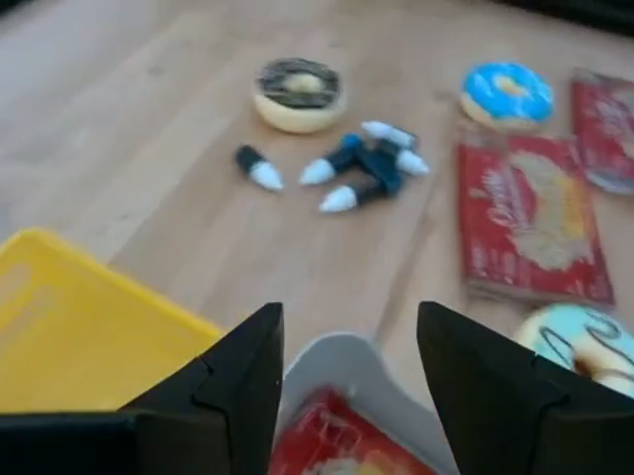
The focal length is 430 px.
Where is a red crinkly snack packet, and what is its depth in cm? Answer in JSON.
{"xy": [534, 261], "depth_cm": 30.1}
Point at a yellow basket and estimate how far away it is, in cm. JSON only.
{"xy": [49, 337], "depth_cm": 26.3}
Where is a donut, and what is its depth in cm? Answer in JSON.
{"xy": [572, 334], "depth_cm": 25.7}
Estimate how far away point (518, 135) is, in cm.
37.3
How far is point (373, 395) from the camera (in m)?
0.22
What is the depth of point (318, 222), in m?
0.33
